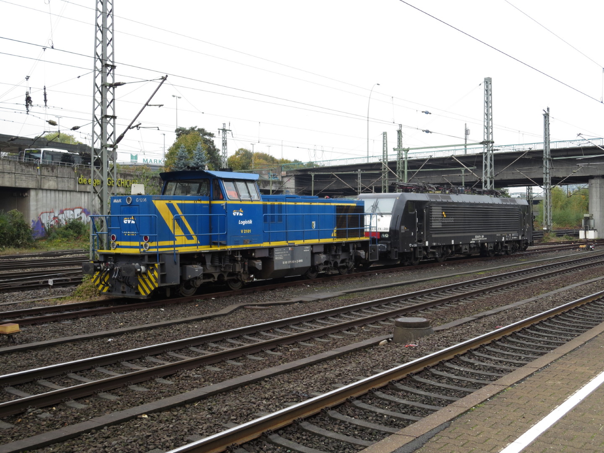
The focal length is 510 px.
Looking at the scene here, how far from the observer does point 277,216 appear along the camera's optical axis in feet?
51.6

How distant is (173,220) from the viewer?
12.8 meters

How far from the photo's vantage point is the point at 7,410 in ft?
18.1

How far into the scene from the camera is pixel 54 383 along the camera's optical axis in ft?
22.2

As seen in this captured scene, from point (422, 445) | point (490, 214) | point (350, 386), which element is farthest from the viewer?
point (490, 214)

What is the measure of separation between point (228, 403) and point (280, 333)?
3.73 m

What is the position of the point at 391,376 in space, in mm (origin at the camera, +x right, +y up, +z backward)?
(1159, -1955, -6641)

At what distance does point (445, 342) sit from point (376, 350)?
4.00 ft

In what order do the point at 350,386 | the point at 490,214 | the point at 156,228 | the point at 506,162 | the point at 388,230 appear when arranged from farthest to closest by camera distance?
the point at 506,162
the point at 490,214
the point at 388,230
the point at 156,228
the point at 350,386

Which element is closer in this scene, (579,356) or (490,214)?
(579,356)

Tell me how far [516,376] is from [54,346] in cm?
718

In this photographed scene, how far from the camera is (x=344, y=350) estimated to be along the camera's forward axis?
26.5 ft

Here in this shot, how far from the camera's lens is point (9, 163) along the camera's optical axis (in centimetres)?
3303

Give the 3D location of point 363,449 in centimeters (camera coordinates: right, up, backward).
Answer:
(57, -208, -477)

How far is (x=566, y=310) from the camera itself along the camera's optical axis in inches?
457

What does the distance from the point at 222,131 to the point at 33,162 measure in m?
15.2

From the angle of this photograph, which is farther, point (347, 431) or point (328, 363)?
point (328, 363)

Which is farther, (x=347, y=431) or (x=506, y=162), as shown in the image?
(x=506, y=162)

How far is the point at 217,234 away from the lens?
1359 centimetres

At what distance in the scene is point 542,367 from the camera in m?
6.88

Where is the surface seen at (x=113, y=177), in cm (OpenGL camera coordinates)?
(-602, 156, -1631)

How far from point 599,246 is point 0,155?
45955 millimetres

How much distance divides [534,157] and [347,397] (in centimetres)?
4732
